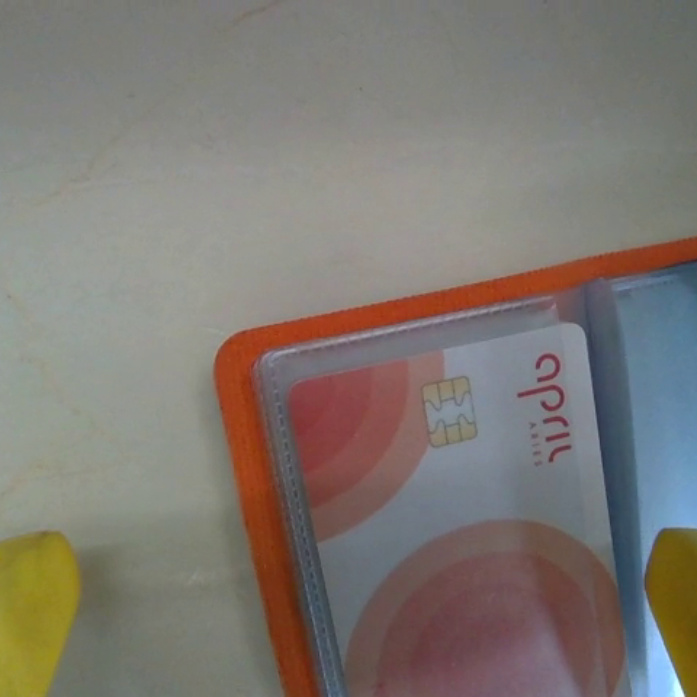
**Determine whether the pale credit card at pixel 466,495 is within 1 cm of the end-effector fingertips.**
nope

